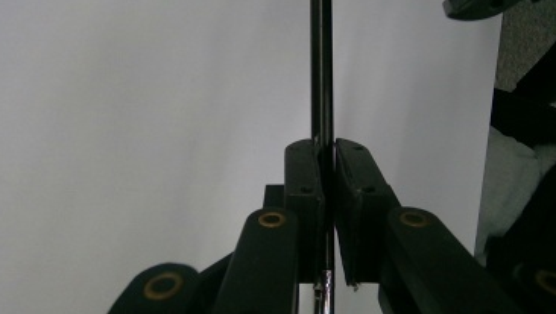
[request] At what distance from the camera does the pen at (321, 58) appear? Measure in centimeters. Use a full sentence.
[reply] In camera coordinates, the pen at (321, 58) has a depth of 9.1 cm.
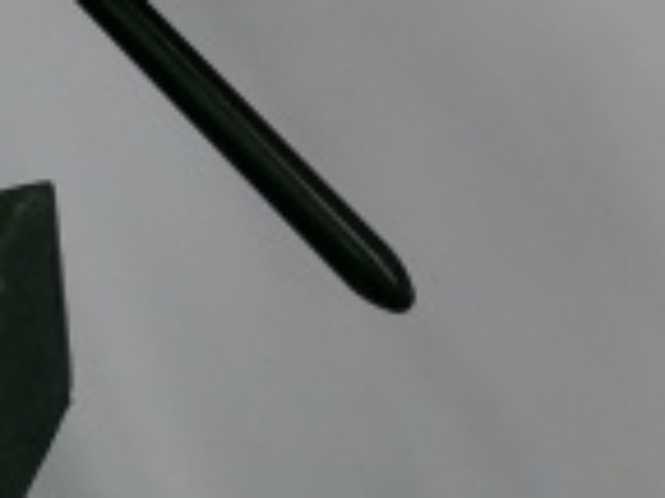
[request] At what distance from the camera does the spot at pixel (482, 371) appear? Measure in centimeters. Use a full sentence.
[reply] In camera coordinates, the spot at pixel (482, 371) has a depth of 25.1 cm.
